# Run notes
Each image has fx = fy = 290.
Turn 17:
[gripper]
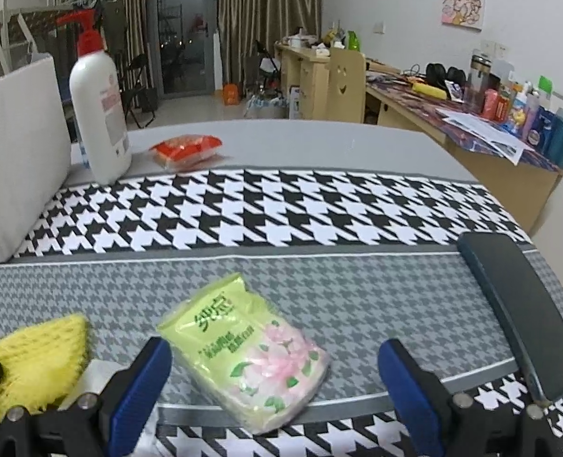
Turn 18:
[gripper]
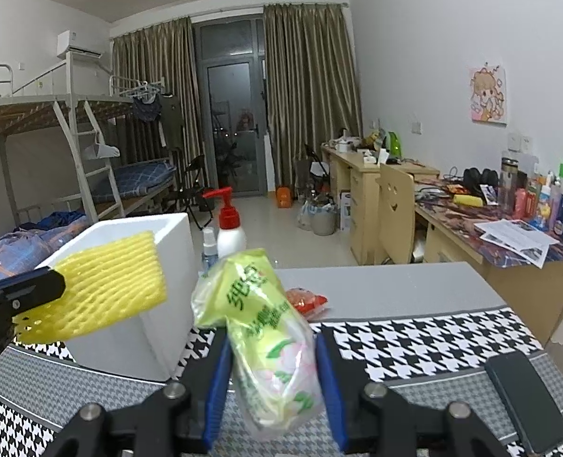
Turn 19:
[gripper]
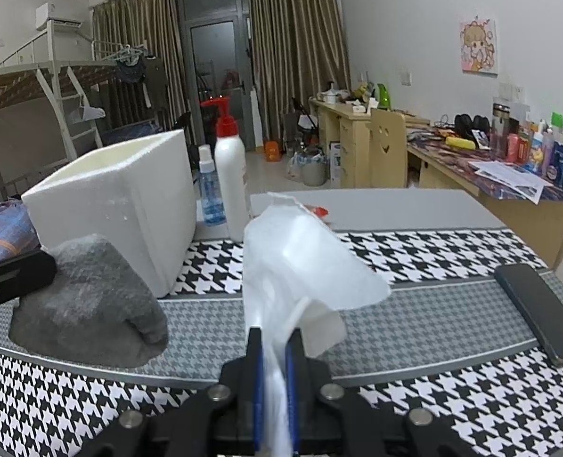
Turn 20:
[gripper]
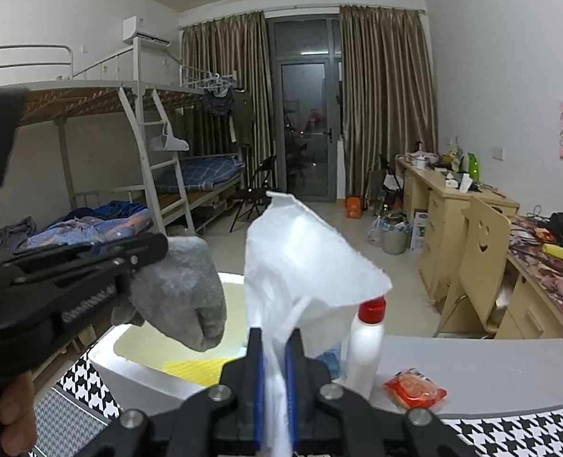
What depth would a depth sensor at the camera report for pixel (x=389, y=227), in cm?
about 234.4 centimetres
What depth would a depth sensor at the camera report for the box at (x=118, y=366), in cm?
about 19.4 centimetres
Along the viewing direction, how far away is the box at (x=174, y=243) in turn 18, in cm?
about 35.6 centimetres
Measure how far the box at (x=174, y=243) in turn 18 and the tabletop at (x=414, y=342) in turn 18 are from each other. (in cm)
about 35.2 centimetres
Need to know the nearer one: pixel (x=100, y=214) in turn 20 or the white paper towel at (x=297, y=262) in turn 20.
the white paper towel at (x=297, y=262) in turn 20
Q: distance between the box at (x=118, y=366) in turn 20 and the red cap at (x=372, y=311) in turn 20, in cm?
about 23.8 centimetres
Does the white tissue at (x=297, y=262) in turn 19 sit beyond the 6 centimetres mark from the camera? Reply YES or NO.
YES
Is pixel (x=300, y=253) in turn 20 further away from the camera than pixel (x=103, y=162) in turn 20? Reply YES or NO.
NO
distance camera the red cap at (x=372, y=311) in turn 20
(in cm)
about 26.2 centimetres
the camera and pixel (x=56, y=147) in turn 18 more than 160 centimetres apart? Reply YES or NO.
YES
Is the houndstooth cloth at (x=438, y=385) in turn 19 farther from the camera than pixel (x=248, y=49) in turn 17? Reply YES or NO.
NO
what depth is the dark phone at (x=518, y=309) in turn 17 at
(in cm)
about 15.4 centimetres
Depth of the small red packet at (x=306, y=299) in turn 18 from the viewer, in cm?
about 42.0 centimetres
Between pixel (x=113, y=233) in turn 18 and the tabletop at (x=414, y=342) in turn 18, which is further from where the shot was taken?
pixel (x=113, y=233) in turn 18
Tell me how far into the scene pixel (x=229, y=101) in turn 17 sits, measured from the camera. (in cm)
about 304.9 centimetres
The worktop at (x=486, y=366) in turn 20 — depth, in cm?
about 34.2 centimetres
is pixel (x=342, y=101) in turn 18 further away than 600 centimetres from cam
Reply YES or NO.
NO
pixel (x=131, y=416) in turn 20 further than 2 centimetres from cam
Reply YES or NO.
YES
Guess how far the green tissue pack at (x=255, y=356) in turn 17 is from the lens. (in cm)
about 12.1 centimetres
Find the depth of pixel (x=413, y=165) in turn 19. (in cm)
about 101.9 centimetres
